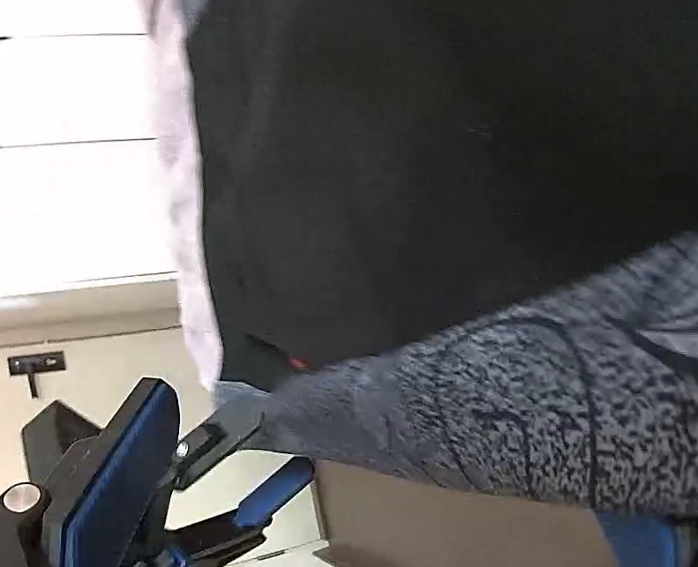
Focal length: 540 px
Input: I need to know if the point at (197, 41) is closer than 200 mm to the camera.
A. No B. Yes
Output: A
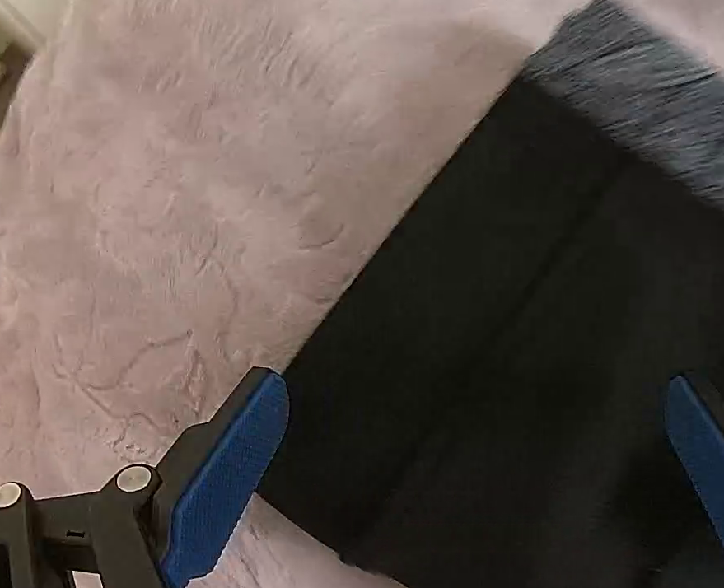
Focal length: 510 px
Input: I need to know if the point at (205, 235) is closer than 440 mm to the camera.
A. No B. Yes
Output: B
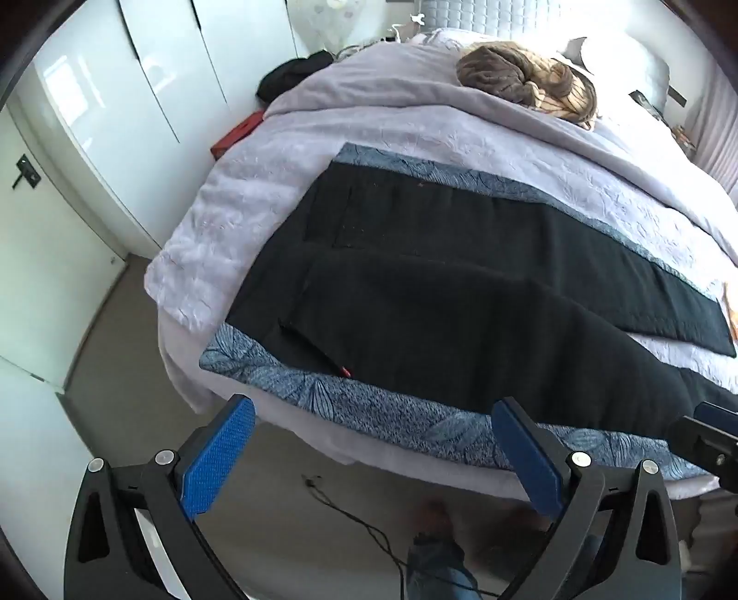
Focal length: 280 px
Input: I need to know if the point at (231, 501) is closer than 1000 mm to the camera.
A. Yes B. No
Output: A
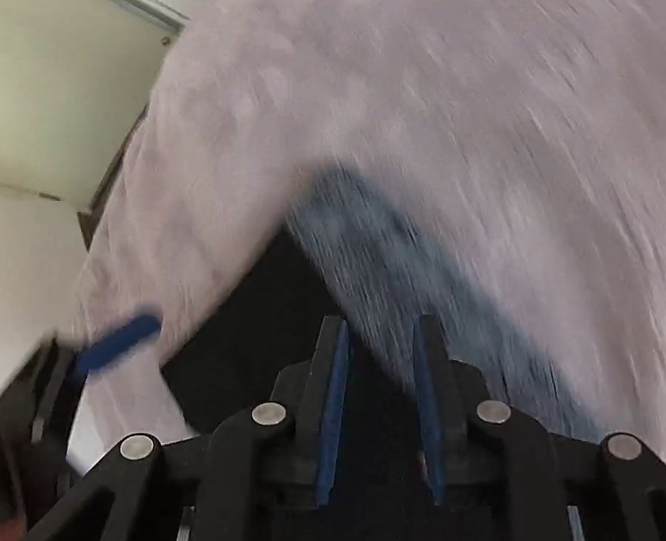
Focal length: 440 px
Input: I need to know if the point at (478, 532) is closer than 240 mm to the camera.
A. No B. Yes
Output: B
